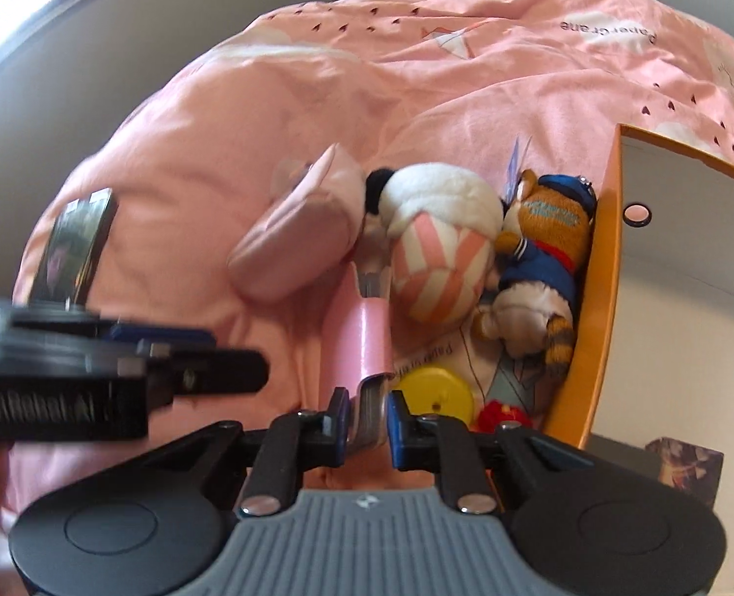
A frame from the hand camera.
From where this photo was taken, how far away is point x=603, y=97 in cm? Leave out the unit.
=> 28.7
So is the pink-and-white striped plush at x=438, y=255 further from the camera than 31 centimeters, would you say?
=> nope
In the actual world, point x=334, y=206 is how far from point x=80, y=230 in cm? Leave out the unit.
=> 17.2
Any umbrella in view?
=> nope
